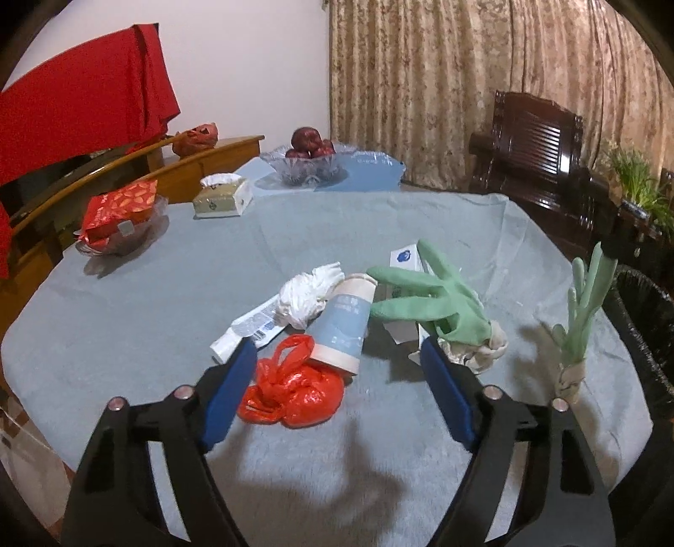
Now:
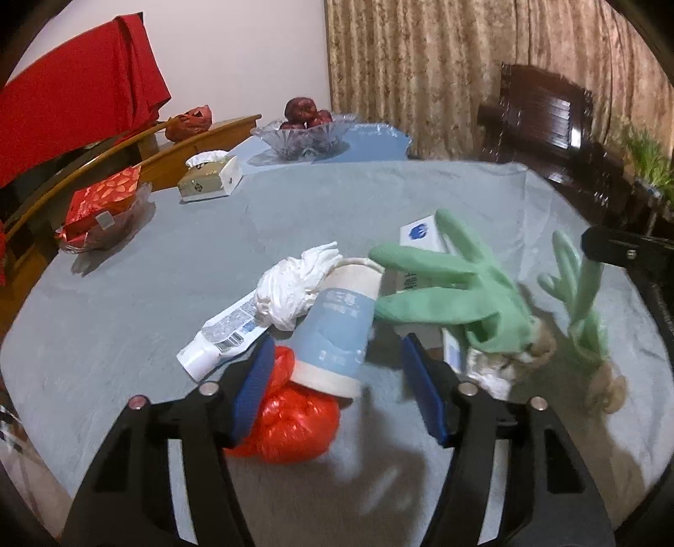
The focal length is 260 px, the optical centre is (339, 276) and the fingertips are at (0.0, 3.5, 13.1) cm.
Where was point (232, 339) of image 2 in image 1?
[256, 335]
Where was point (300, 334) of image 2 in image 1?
[318, 325]
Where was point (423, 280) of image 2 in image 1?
[406, 291]
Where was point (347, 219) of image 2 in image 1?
[348, 243]
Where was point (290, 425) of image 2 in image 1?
[309, 390]
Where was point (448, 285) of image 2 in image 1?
[424, 294]
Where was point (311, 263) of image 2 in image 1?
[321, 277]
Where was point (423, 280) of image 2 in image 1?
[405, 291]
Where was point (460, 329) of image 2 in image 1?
[430, 324]
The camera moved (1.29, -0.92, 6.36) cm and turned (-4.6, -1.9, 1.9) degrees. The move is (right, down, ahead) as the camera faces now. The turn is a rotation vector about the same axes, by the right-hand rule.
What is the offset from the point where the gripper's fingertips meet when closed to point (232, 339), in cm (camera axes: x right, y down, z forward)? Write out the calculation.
Same point in image 1: (256, 335)
Lens distortion: too large to triangulate
Depth by eye ≈ 19.7 cm
Right of the camera ≈ -8.9 cm
Down from the camera ≈ 5.2 cm
Offset = (right, down, depth) - fingertips = (-8.9, 5.2, 19.7) - (0.0, 3.5, 13.1) = (-8.9, 1.7, 6.6) cm
Between the fingers? no
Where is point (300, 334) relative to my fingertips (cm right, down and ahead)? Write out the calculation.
Same point in image 1: (318, 325)
Lens distortion: small
Without the rotation = (318, 325) rotated by (4.6, 1.9, -1.9) degrees = (328, 304)
Disparity in y = 304 - 334 = -30 px
Pixels from centre = 304 - 276 = 28 px
Depth = (focal length × move down - pixels from centre × move ahead) / disparity = (260 × (-0.92) - 28 × 6.36) / (-30) = (-239.2 - 178.08) / (-30) = -417.28 / (-30) = 13.9 cm
Right of the camera = (x - centre x) × depth / focal length = (300 - 339) × 13.9 / 260 = -2.1 cm
Down from the camera = (y - centre y) × depth / focal length = (334 - 276) × 13.9 / 260 = 3.1 cm
Offset = (right, down, depth) - fingertips = (-2.1, 3.1, 13.9) - (0.0, 3.5, 13.1) = (-2.1, -0.4, 0.8) cm
Between the fingers? maybe
